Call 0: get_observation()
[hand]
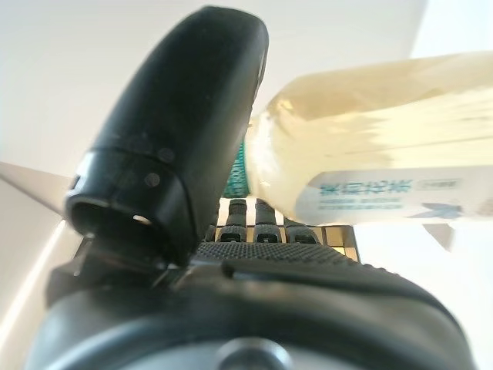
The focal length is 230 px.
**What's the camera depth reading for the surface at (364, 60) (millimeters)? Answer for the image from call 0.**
252

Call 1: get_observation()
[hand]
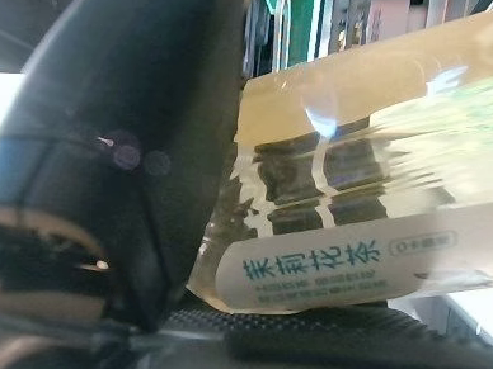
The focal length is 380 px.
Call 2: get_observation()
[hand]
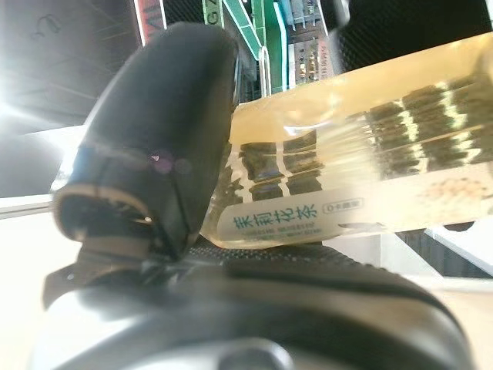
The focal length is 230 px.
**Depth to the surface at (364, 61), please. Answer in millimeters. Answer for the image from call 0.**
252

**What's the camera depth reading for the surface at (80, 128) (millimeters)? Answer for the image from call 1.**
54

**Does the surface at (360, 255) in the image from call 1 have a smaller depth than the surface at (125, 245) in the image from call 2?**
No

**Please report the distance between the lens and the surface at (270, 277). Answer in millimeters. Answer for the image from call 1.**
81

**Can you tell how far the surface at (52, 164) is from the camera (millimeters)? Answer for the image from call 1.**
52

